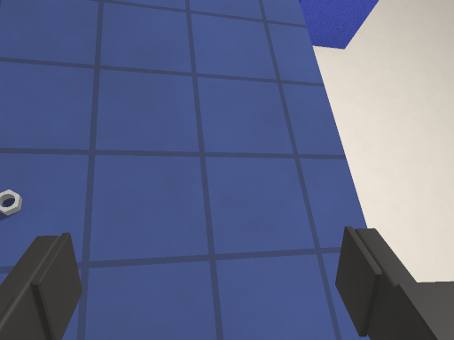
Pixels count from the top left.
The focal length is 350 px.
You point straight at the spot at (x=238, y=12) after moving 2 centimeters right and 7 centimeters up.
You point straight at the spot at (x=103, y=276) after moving 5 centimeters left and 4 centimeters down.
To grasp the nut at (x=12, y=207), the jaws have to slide left.
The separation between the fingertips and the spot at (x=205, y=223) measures 8 centimeters.
